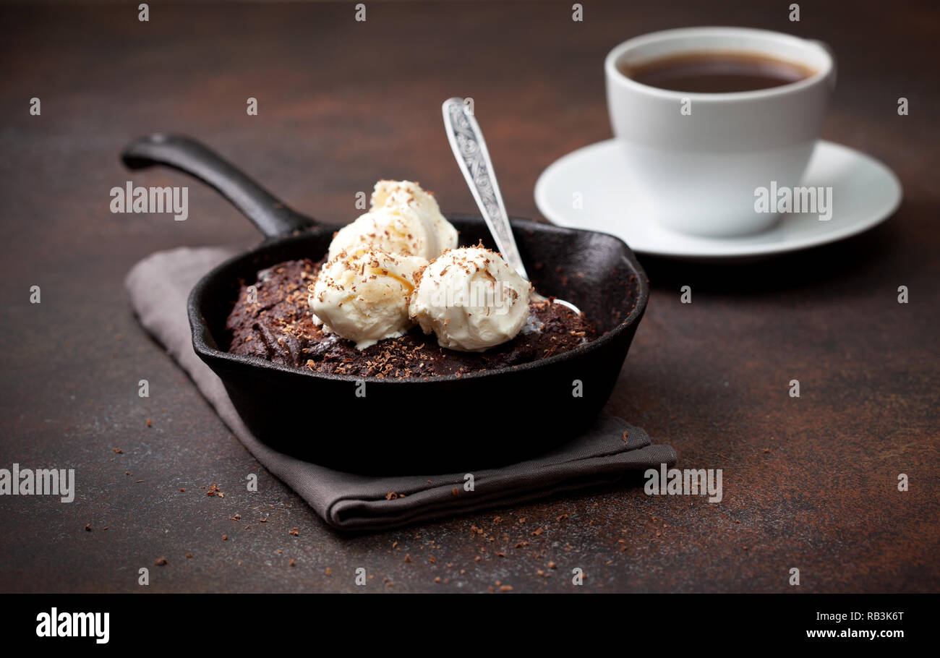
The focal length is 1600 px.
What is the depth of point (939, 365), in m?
0.606
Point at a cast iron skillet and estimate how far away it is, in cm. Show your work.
Pixel: (412, 401)
Endpoints: (190, 304), (611, 386)
Size in pixels = √((611 − 190)² + (386 − 304)²) = 429 px
Actual size ≈ 14.2 cm
Distance = focal length × actual size / size in pixels = 1600 × 14.2 / 429 = 53.0 cm
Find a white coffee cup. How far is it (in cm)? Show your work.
Pixel: (717, 129)
Endpoints: (627, 163), (834, 84)
Size in pixels = √((834 − 627)² + (163 − 84)²) = 222 px
Actual size ≈ 9.3 cm
Distance = focal length × actual size / size in pixels = 1600 × 9.3 / 222 = 67.0 cm
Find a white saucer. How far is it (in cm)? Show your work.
Pixel: (645, 235)
Endpoints: (535, 201), (896, 207)
Size in pixels = √((896 − 535)² + (207 − 201)²) = 361 px
Actual size ≈ 16.1 cm
Distance = focal length × actual size / size in pixels = 1600 × 16.1 / 361 = 71.4 cm
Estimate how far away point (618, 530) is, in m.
0.520
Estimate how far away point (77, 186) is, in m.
0.802
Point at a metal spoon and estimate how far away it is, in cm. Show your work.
Pixel: (484, 184)
Endpoints: (447, 100), (539, 301)
Size in pixels = √((539 − 447)² + (301 − 100)²) = 221 px
Actual size ≈ 8.4 cm
Distance = focal length × actual size / size in pixels = 1600 × 8.4 / 221 = 60.8 cm
